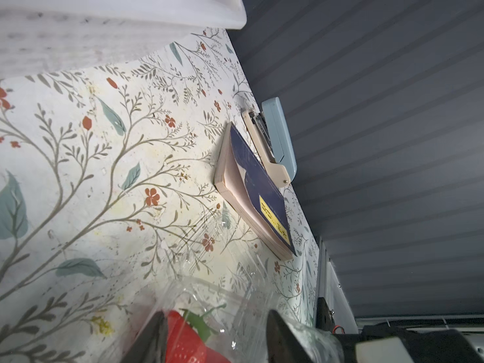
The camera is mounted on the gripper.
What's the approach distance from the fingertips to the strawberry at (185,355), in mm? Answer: 7mm.
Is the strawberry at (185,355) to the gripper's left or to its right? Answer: Left.
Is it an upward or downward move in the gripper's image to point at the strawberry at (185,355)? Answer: Down.
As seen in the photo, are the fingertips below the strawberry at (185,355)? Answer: No.
